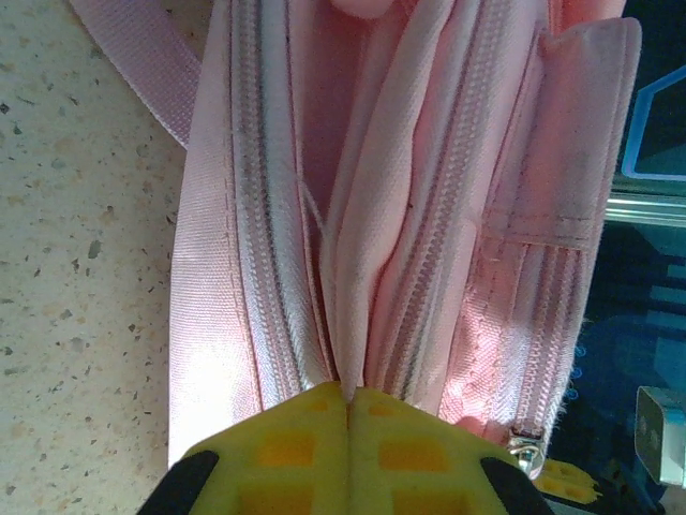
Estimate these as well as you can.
### What depth does the camera see the spot at pixel (537, 44) at (centimetres)? Leave out the unit.
10.4

### What is the distance between the camera and the spot at pixel (359, 334) (centimetres)? Leave out the unit.
8.6

### I'd like to know which is nearer the camera: the spot at pixel (40, 330) or the spot at pixel (251, 58).
spot at pixel (251, 58)

### Quick one: how much further out is the spot at pixel (668, 243) than the spot at pixel (434, 147) (centimetres)? Leave out the unit.
62.2

